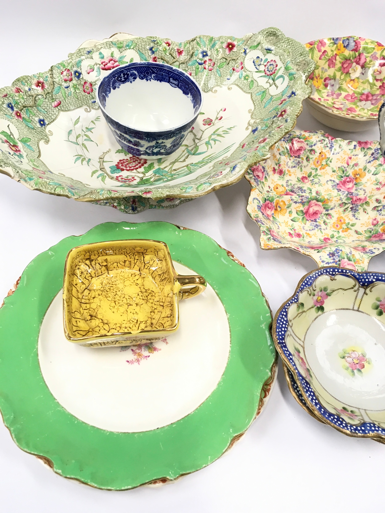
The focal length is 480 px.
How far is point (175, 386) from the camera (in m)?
0.364
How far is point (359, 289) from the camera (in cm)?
40.1
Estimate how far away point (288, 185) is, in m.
0.513
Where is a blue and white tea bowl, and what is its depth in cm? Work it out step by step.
Pixel: (149, 107)
Endpoints: (97, 89), (193, 122)
Span in pixels = sqrt((193 - 97)**2 + (122 - 89)**2) = 102 px
True span ~ 9.6 cm
Depth = focal length * true span / span in pixels = 480 * 9.6 / 102 = 45.2 cm
